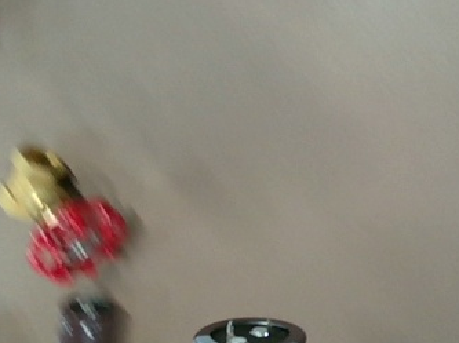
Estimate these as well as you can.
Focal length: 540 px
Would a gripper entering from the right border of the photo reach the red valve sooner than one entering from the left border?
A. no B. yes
A
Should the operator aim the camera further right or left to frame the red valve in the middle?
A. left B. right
A
